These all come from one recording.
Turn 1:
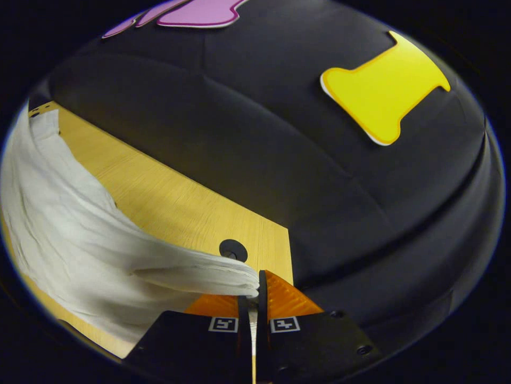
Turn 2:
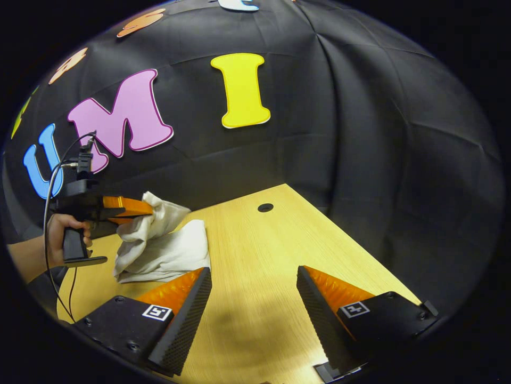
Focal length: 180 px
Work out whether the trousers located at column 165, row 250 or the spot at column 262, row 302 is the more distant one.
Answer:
The trousers located at column 165, row 250 is the more distant one.
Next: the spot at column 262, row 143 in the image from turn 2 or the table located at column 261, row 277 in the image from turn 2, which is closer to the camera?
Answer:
The table located at column 261, row 277 in the image from turn 2 is nearer.
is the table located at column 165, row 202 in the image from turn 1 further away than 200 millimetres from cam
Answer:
yes
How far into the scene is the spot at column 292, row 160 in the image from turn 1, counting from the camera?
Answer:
It's roughly 382 millimetres from the lens.
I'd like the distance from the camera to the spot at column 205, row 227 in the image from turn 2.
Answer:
548 millimetres.
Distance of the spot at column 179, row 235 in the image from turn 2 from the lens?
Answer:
Roughly 476 millimetres from the viewpoint.
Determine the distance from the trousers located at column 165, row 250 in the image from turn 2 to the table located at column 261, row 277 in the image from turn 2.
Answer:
I'd say 284 millimetres.
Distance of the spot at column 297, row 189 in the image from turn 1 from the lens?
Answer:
Its depth is about 447 millimetres.
